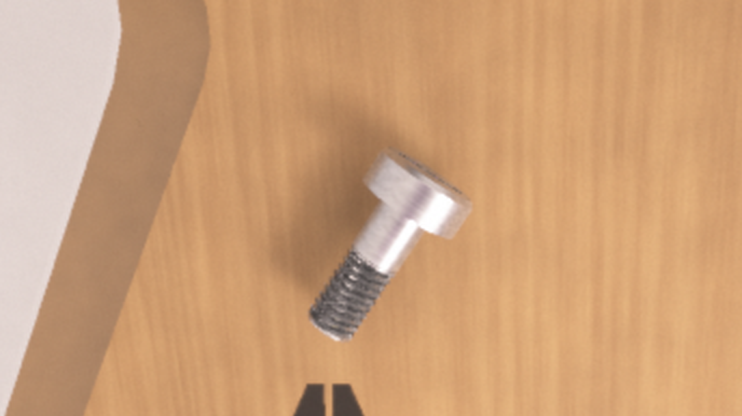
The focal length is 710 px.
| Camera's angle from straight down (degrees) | 11° |
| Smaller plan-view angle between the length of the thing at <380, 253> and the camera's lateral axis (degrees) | 57° |
